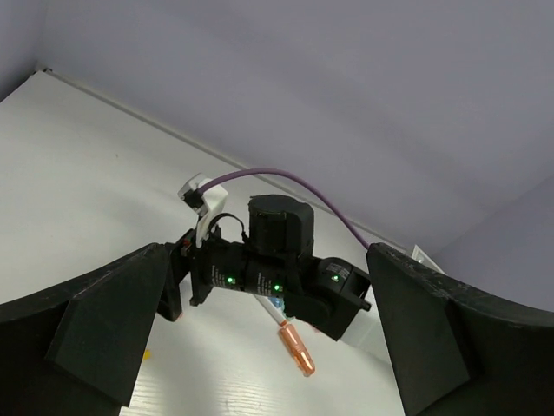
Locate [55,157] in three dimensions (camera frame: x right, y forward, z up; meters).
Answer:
(-0.344, 0.526, 0.078)

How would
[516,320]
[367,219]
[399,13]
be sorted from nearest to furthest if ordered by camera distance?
[516,320] → [399,13] → [367,219]

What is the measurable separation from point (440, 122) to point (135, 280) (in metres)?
0.838

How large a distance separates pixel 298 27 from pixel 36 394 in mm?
697

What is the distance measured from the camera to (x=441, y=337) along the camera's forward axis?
0.273 ft

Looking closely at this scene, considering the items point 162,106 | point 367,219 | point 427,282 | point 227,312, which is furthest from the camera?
point 367,219

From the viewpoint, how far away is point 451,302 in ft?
0.264

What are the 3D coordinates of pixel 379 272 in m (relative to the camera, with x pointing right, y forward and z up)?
(0.041, 0.135, -0.026)

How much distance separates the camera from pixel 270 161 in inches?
33.51

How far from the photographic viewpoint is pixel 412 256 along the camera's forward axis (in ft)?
2.432

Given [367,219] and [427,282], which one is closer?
[427,282]

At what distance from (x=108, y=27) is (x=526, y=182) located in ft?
3.569

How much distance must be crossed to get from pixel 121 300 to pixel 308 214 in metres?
0.267

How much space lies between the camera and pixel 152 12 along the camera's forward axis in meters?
0.620

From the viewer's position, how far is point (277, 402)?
478 mm

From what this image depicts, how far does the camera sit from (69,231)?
46.4 centimetres

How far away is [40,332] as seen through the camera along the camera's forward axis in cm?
7.3

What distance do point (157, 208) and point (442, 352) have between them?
55.7 cm

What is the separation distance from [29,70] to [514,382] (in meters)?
0.842

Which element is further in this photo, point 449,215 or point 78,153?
point 449,215

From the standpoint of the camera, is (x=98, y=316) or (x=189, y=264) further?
(x=189, y=264)

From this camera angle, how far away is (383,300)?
130 millimetres

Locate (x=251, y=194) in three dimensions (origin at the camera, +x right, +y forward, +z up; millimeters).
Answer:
(-57, 767, 29)
